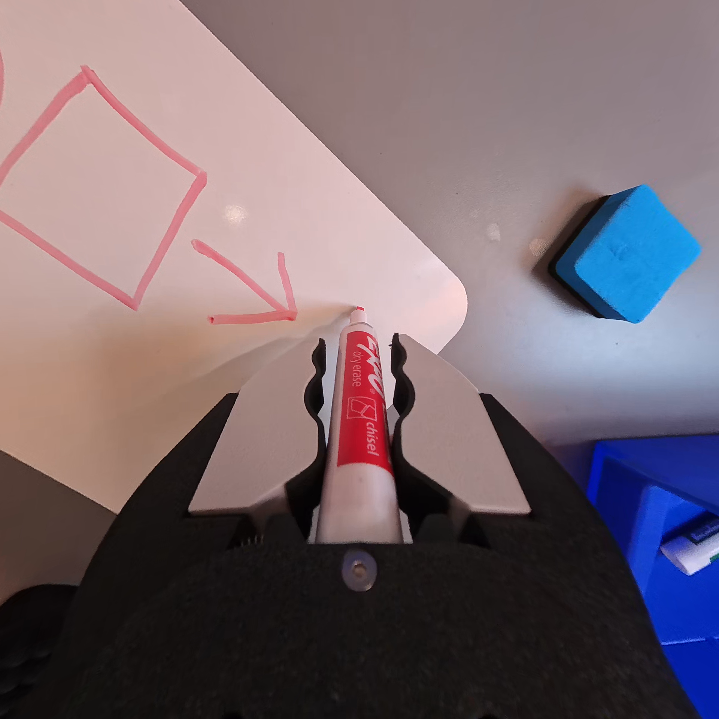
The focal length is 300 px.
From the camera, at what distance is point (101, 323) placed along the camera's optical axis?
0.15 meters

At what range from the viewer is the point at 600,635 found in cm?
4.3

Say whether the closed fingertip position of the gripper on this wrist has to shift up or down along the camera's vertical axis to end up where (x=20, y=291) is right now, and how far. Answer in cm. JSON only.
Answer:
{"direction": "up", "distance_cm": 2.5}

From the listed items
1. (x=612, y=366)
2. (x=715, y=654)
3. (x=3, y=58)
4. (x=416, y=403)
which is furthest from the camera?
(x=715, y=654)

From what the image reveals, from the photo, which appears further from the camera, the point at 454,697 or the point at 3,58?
the point at 3,58

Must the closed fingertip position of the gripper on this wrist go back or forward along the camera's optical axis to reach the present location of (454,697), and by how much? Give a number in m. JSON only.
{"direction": "back", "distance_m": 0.106}

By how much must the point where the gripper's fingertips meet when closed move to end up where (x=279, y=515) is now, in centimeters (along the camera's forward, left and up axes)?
(-8.4, 1.6, -3.9)

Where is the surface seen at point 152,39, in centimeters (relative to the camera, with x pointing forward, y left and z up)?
(12.8, 8.8, 13.6)

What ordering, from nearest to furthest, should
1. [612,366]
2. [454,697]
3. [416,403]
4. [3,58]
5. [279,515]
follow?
[454,697] → [279,515] → [416,403] → [3,58] → [612,366]

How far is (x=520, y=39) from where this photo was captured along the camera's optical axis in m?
0.14

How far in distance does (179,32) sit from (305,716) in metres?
0.22

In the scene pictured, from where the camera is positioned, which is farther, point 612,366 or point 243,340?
point 612,366

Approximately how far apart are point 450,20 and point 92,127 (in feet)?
0.55

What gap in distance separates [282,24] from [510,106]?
11.0 cm

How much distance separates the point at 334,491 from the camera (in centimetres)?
6.8

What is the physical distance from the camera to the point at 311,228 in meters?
0.15

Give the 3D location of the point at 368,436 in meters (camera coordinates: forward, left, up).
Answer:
(0.078, -0.002, -0.020)

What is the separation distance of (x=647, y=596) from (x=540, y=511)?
289 millimetres

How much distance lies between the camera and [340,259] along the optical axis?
15.6cm

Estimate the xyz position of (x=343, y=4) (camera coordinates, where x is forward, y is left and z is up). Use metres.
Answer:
(0.131, 0.007, 0.155)

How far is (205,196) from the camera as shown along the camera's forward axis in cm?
14.4

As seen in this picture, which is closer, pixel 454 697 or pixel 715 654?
pixel 454 697

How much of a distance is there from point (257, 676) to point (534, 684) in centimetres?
3.6

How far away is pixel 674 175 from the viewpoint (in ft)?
0.53

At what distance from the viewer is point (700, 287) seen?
0.579 feet

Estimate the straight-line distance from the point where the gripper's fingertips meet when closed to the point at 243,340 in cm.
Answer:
6.4

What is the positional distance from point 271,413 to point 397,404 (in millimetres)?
44
